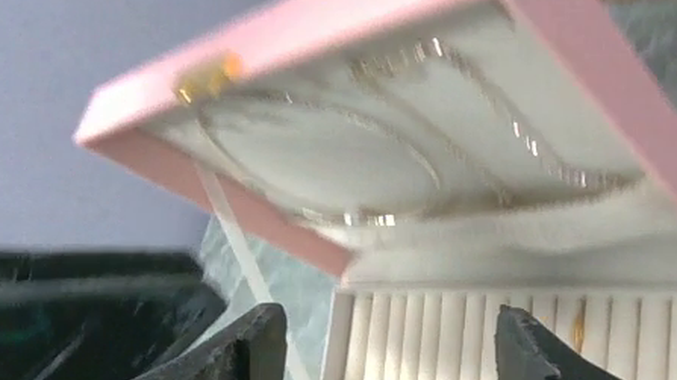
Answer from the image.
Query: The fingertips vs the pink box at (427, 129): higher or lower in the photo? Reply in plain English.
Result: The fingertips are lower in the photo.
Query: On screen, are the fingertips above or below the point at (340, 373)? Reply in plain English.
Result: In the picture, the fingertips are above the point at (340, 373).
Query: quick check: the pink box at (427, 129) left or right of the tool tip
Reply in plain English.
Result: The lateral correction needed for the pink box at (427, 129) is to the right.
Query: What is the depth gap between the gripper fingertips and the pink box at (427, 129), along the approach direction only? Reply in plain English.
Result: Along the gripper's pointing direction, the pink box at (427, 129) lies ahead of the fingertips by 104 mm.
